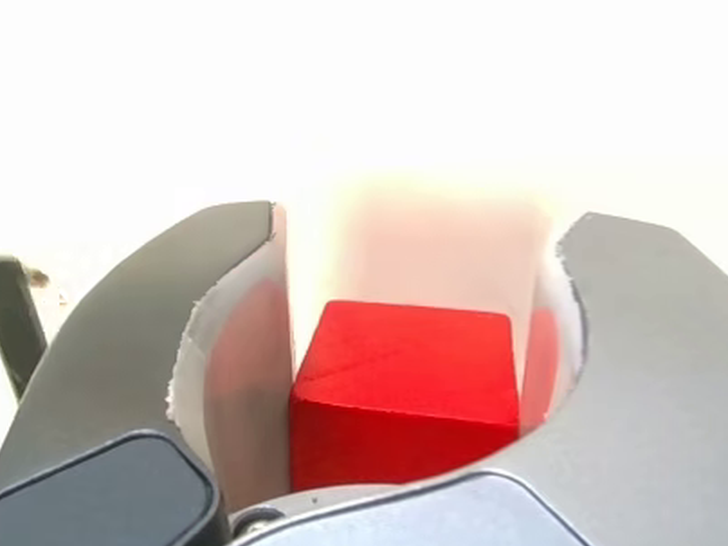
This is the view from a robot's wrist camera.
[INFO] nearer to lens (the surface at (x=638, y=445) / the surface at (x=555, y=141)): the surface at (x=638, y=445)
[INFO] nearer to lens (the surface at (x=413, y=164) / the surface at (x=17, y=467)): the surface at (x=17, y=467)
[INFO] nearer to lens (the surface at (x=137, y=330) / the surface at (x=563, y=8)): the surface at (x=137, y=330)
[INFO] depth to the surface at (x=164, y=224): 21.2 cm
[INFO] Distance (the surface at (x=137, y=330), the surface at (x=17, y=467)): 2.2 cm
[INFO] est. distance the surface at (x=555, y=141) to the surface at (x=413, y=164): 3.9 cm
